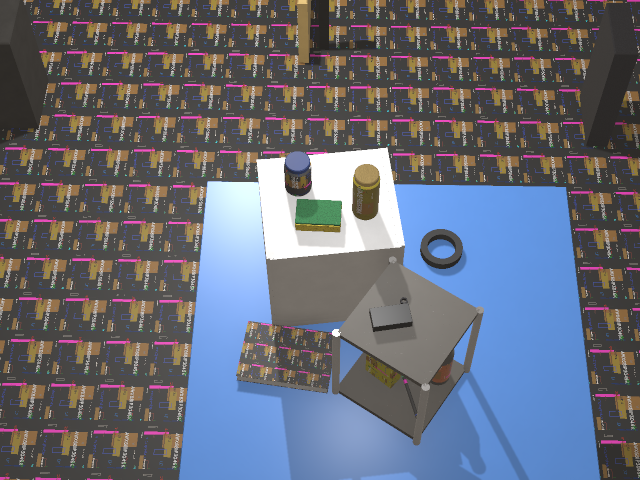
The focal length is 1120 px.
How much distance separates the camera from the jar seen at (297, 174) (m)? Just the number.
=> 2.64
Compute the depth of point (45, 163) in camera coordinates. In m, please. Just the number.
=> 4.07
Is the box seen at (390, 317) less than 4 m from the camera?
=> yep
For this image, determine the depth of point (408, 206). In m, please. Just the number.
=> 3.10
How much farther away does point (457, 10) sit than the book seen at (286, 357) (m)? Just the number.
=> 1.65
